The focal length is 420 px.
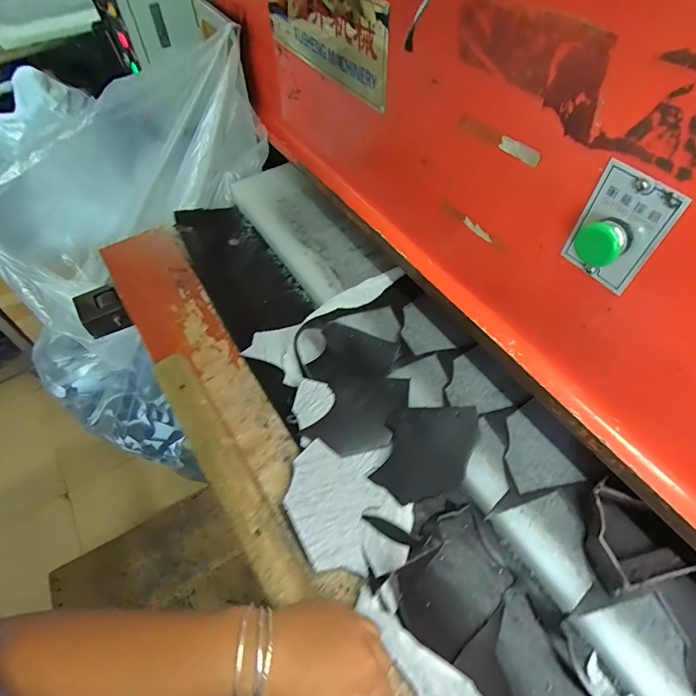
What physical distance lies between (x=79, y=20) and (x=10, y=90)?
253 millimetres

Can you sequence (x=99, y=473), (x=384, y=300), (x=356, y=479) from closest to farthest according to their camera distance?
(x=356, y=479) → (x=384, y=300) → (x=99, y=473)

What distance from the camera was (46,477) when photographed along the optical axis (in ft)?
4.666

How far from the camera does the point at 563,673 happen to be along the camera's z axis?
0.387 metres

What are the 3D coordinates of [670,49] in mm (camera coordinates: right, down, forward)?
(186, -172, 242)

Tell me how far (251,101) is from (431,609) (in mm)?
777

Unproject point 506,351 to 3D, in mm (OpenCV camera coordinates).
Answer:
(176, 4, 467)

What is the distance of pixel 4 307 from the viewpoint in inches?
44.40

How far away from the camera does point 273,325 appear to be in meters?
0.627

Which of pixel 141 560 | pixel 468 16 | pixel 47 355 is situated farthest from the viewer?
pixel 141 560

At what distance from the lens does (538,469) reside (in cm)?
45.7

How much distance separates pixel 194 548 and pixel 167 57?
1.320 m

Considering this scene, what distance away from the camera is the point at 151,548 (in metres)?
1.191

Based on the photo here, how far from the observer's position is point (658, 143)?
0.889 feet

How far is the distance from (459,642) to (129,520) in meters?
1.468

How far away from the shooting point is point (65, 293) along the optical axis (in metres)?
0.777

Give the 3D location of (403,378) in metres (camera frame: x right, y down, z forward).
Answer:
(0.068, 0.038, 0.521)

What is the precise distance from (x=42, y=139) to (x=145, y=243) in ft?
0.649

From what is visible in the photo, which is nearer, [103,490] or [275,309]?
[275,309]

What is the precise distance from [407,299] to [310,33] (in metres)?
0.361

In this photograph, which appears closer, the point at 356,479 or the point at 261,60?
the point at 356,479

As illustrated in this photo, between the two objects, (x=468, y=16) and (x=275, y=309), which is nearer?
(x=468, y=16)

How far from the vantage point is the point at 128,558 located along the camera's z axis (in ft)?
3.863
